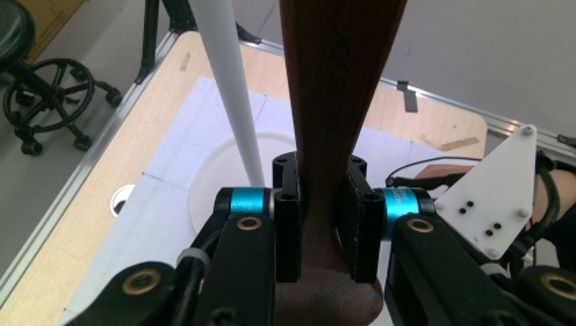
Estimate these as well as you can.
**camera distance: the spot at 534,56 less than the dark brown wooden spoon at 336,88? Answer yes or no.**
no

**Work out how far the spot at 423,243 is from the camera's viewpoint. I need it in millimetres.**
about 61 millimetres

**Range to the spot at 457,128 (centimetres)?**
about 51.3 centimetres

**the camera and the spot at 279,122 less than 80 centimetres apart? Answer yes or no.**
yes

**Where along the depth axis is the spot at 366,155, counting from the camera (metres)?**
about 0.472 metres

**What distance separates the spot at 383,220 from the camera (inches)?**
about 3.1 inches

